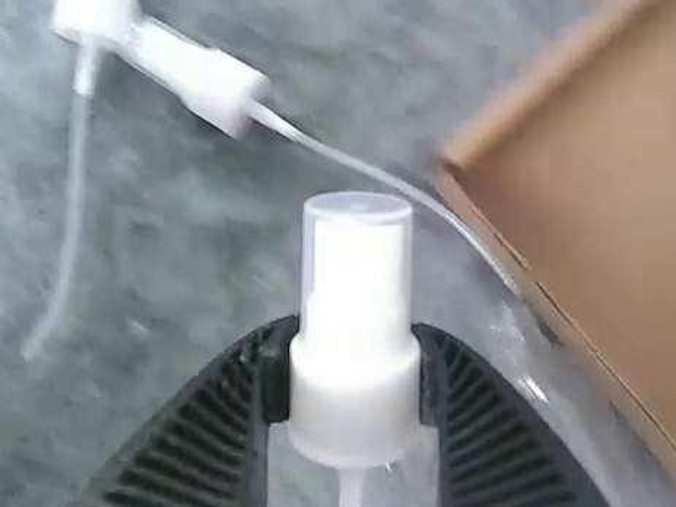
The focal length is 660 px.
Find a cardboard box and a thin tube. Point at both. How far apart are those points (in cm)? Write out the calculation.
Cardboard box: at (666, 212), depth ≈ 24.3 cm
Thin tube: at (43, 329), depth ≈ 22.8 cm
Difference in the image plane ≈ 22.5 cm
Depth difference = 24.3 − 22.8 = 1.5 cm
Total distance = √(difference in the image plane² + depth difference²) = √(22.5² + 1.5²) = 22.5 cm
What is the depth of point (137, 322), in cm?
23.0
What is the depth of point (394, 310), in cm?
12.0
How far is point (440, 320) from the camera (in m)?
0.236
